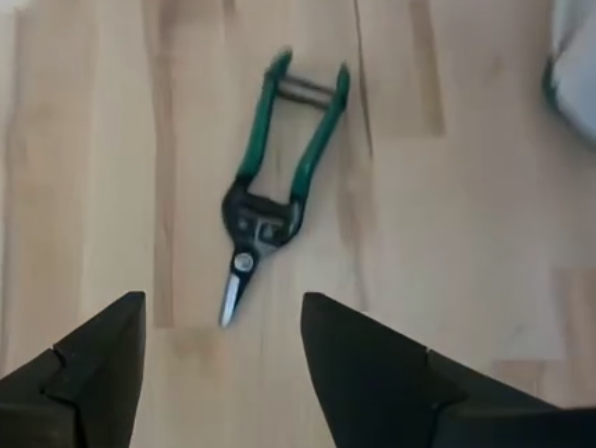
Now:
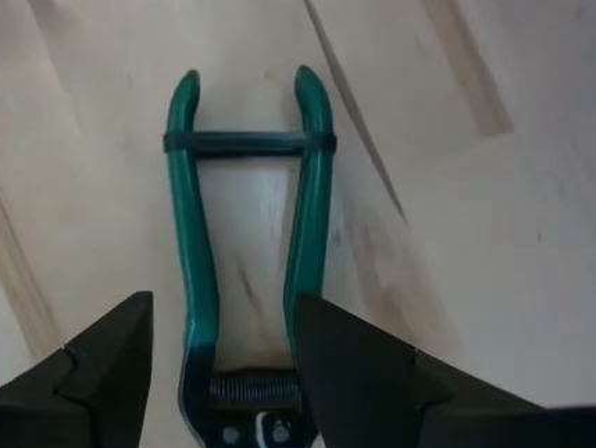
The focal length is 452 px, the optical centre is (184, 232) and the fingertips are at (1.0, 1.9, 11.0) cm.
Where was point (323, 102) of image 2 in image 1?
[345, 82]
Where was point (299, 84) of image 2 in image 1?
[340, 70]
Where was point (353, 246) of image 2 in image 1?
[339, 165]
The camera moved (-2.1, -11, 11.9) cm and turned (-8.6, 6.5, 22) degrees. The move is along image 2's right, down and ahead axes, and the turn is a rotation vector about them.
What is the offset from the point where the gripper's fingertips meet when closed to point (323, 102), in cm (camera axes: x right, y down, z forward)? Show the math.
Match in image 1: (345, 82)
Lens distortion: small
Corrected for the turn = (345, 82) rotated by (8.6, -6.5, -22) degrees = (217, -35)
Disparity in y = -35 - 102 = -137 px
Pixels from centre = -35 - 232 = -267 px
Depth = (focal length * move down - pixels from centre * move ahead) / disparity = (452 * (-11) - (-267) * 11.9) / (-137) = (-4972 - (-3177.3)) / (-137) = -1794.7 / (-137) = 13.1 cm
Right of the camera = (x - centre x) * depth / focal length = (323 - 184) * 13.1 / 452 = 4.0 cm
Down from the camera = (y - centre y) * depth / focal length = (102 - 232) * 13.1 / 452 = -3.8 cm
From the fingertips = (right, down, depth) - fingertips = (4.0, -3.8, 13.1) - (1.0, 1.9, 11.0) = (3.0, -5.7, 2.1) cm
Would the fingertips close on that exact spot? no
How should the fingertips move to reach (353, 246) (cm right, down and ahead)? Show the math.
Match in image 1: (339, 165)
Lens distortion: small
Corrected for the turn = (339, 165) rotated by (8.6, -6.5, -22) degrees = (241, 53)
Disparity in y = 53 - 246 = -193 px
Pixels from centre = 53 - 232 = -179 px
Depth = (focal length * move down - pixels from centre * move ahead) / disparity = (452 * (-11) - (-179) * 11.9) / (-193) = (-4972 - (-2130.1)) / (-193) = -2841.9 / (-193) = 14.7 cm
Right of the camera = (x - centre x) * depth / focal length = (353 - 184) * 14.7 / 452 = 5.5 cm
Down from the camera = (y - centre y) * depth / focal length = (246 - 232) * 14.7 / 452 = 0.5 cm
From the fingertips = (right, down, depth) - fingertips = (5.5, 0.5, 14.7) - (1.0, 1.9, 11.0) = (4.5, -1.4, 3.7) cm
Would the fingertips close on that exact spot? no
